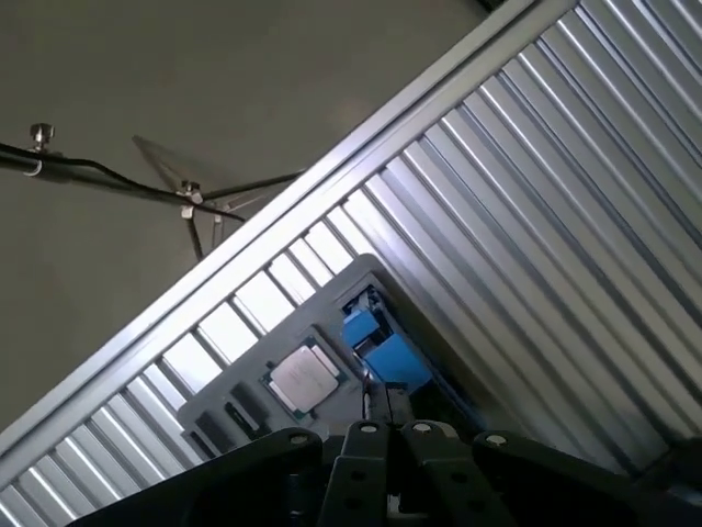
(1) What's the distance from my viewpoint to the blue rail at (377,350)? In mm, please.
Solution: 189 millimetres
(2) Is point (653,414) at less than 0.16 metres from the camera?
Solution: No
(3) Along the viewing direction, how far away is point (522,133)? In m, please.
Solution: 0.343 metres
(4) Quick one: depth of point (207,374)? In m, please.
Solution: 0.350 metres
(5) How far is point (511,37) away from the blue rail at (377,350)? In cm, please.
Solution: 29.2 centimetres
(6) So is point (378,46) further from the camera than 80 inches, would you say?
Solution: No
